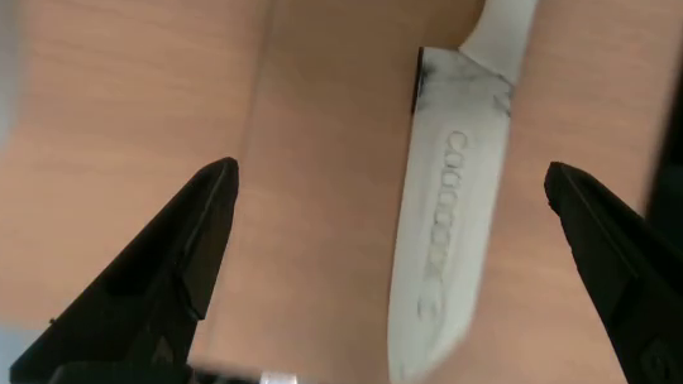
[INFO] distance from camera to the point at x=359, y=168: 20.2 cm
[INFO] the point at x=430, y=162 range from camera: 18.5 cm
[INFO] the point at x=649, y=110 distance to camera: 19.2 cm
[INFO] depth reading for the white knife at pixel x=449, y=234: 18.7 cm
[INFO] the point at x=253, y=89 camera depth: 20.3 cm
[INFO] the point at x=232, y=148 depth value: 20.4 cm
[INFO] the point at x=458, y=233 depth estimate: 18.8 cm
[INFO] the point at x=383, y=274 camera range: 20.4 cm
